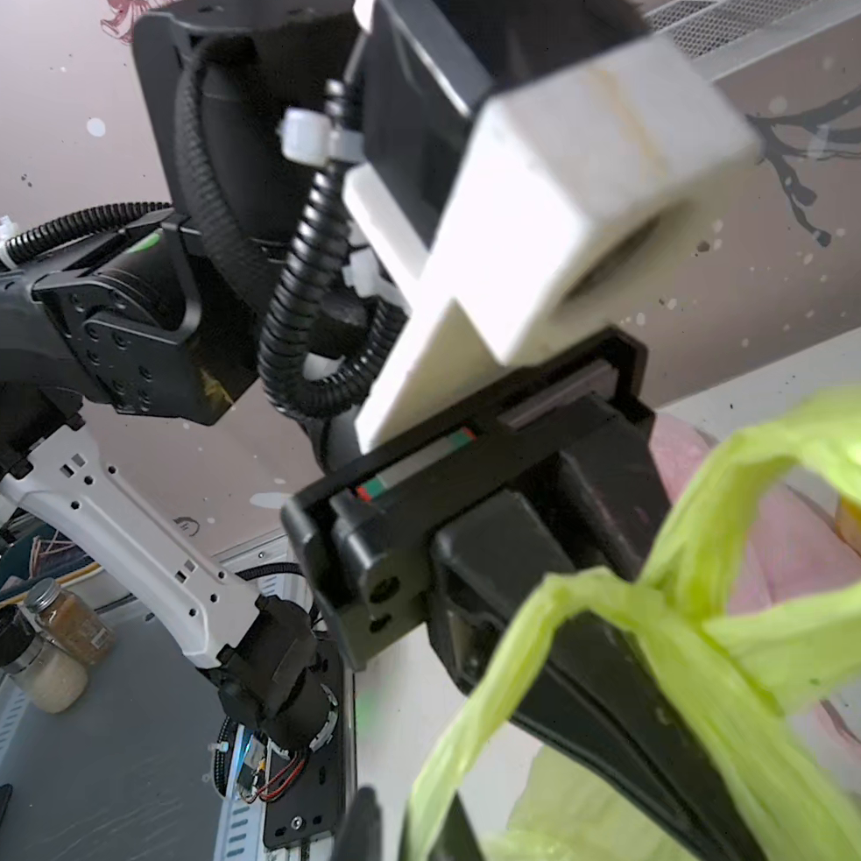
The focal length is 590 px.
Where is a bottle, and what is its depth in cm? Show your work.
Position in the image: (69, 621)
Edge pixels: (31, 587), (105, 655)
Span in the image = √((105 − 31)² + (655 − 587)²) = 100 px
True span ≈ 12.3 cm
Depth = focal length × true span ÷ span in the image = 590 × 12.3 ÷ 100 = 72.6 cm
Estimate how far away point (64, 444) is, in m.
0.408
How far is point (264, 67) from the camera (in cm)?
13.9
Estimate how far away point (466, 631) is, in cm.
15.1
